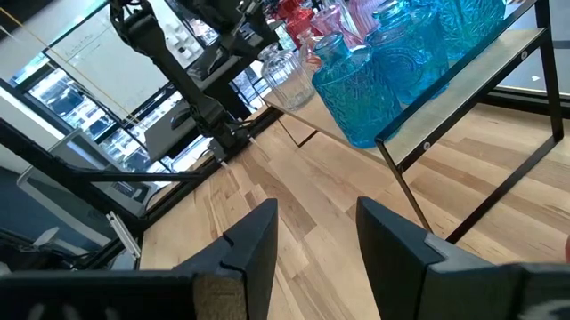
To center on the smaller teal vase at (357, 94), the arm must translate right.
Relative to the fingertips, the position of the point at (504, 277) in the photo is lower.
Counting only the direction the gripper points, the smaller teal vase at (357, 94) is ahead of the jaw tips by 16.5cm.
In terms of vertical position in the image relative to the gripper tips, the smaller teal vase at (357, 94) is further up.
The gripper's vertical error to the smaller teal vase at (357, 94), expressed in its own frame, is 2.0cm up.
